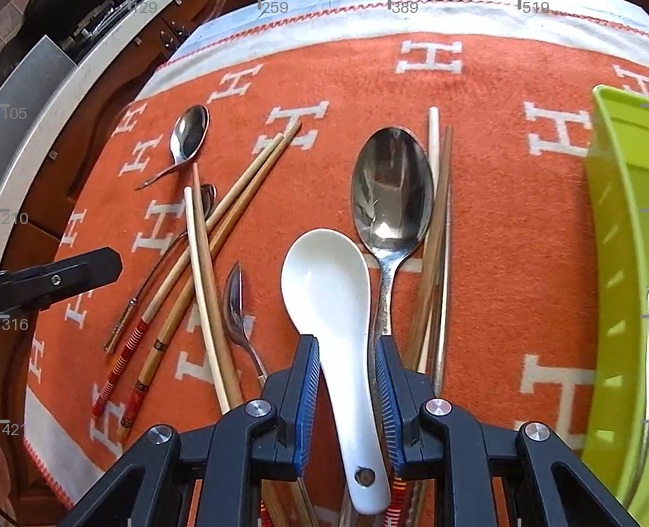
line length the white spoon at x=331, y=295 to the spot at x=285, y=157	3.9 in.
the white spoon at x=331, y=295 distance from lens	5.8 in.
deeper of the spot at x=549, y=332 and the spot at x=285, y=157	The spot at x=285, y=157.
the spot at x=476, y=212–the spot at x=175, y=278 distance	6.9 in.
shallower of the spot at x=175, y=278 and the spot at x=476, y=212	The spot at x=476, y=212.
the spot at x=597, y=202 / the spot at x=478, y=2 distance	9.4 in.
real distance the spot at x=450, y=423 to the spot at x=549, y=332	3.1 in.
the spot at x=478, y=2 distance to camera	8.2 in.
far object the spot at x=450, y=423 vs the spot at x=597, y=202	The spot at x=597, y=202.
